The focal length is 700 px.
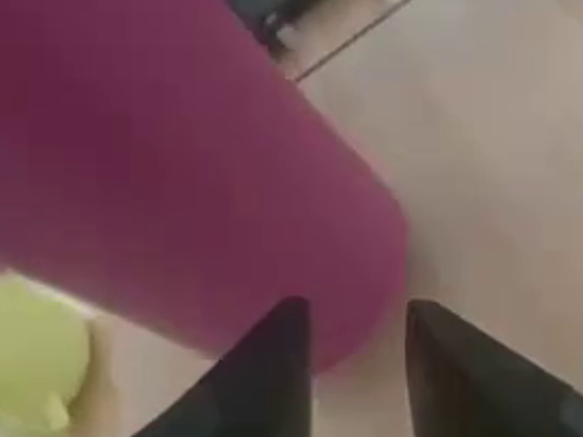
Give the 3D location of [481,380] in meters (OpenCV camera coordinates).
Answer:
(0.022, 0.018, 0.079)

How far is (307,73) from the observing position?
1.545ft

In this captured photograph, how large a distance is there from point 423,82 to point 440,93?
0.016 meters

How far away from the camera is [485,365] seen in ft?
0.272

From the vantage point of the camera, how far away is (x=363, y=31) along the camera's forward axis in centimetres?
46.0

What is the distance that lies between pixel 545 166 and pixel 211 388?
301mm

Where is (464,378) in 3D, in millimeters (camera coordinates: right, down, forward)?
(20, 19, 81)

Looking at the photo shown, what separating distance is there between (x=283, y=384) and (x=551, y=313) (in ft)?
0.846

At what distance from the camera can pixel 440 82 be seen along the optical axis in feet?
1.324

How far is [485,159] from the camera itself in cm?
36.3

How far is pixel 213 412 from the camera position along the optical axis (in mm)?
70

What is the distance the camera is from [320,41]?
47.7 centimetres

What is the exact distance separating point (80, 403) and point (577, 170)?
1.081 feet

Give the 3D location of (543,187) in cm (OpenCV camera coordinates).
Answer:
(12.2, -1.5, 33.6)

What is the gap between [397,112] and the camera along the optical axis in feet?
1.350

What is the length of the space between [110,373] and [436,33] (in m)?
0.293

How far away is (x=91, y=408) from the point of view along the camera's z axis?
44.2 cm

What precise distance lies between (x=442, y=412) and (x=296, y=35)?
1.408 feet
